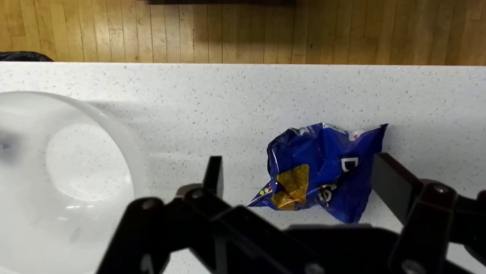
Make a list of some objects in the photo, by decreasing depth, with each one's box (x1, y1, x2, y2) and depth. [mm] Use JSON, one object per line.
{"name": "translucent plastic bowl", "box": [0, 92, 144, 274], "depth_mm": 365}
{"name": "blue chip bag", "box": [248, 123, 388, 223], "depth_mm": 315}

